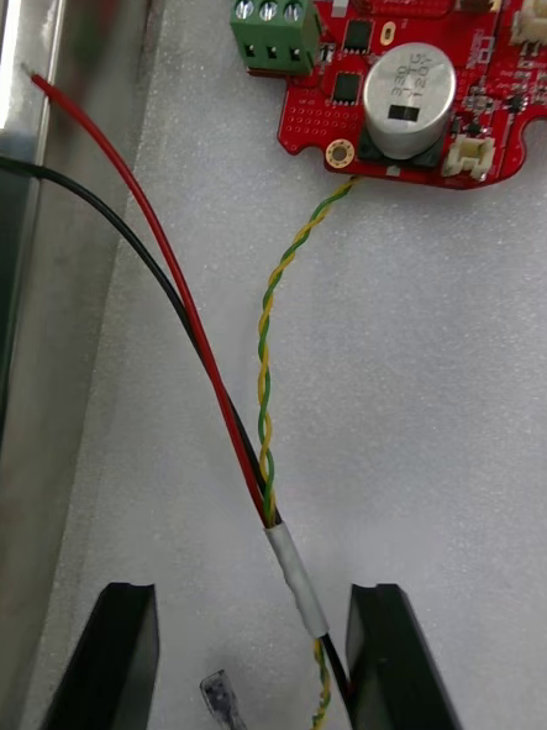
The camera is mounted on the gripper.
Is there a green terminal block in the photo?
Yes, there is.
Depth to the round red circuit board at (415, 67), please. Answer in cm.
8.5 centimetres.
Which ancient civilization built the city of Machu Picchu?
The Inca
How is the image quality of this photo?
The picture is a little soft and grainy, but the main objects are still easy to make out.
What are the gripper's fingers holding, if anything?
Nothing clearly visible in their grip.
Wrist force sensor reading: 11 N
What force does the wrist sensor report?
The wrist sensor reports a force of 11 N.
